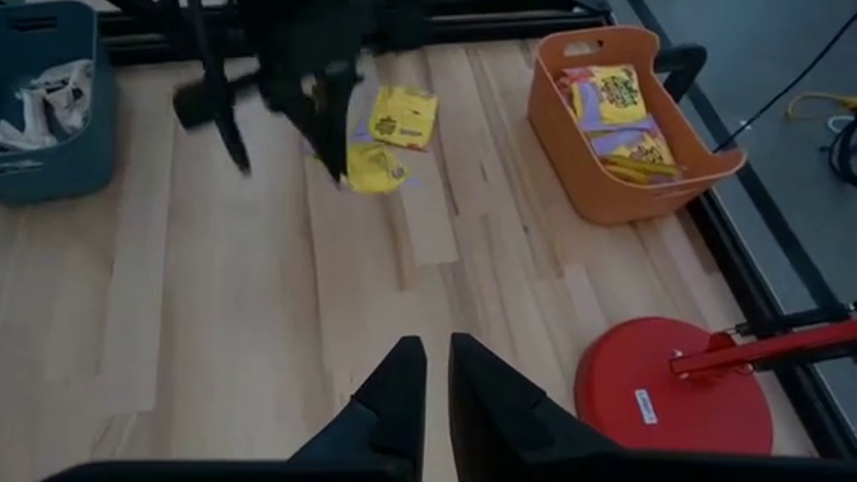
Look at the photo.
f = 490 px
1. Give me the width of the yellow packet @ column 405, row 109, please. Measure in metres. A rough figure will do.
0.07 m
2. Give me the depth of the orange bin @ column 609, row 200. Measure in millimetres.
448 mm
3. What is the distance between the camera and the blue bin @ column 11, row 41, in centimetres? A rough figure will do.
51 cm
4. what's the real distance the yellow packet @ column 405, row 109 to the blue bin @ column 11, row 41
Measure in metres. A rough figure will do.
0.42 m
